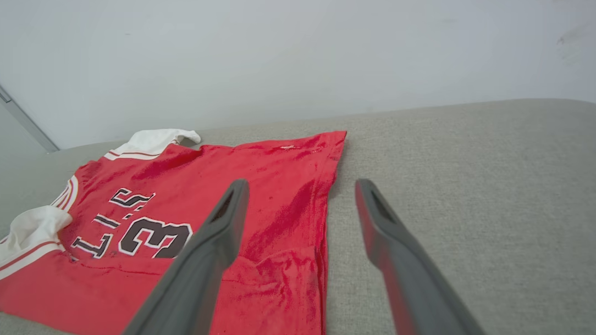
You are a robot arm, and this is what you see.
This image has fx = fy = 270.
How far away from the viewer does pixel <87, 83> sit? (Unit: centimetres) Leave out the unit.
Answer:
72.1
What depth would a depth sensor at the camera report for the garment near <223, 164>? (Unit: centimetres) Leave out the unit.
Answer:
35.9
Please tell me the depth of pixel <121, 28> as seen from the camera. (Unit: centimetres) Leave out the unit.
Answer:
59.5
How much deeper does pixel <587, 144> sit in the image than pixel <255, 324>? (Unit: centimetres) Leave out the unit.
Answer:
8.1
what is distance between pixel <532, 141> and pixel <121, 28>
(Unit: centimetres) Leave out the unit.
Answer:
77.7
Distance between pixel <87, 83> and the garment near <223, 164> please
(Unit: centimetres) Leave out the unit.
Answer:
64.0
Let me know the depth of pixel <355, 31>. (Unit: centimetres) Leave out the unit.
Answer:
51.0
I want to know how far pixel <567, 163> is from the camera. (Unit: centimetres) Leave out the unit.
Answer:
25.4
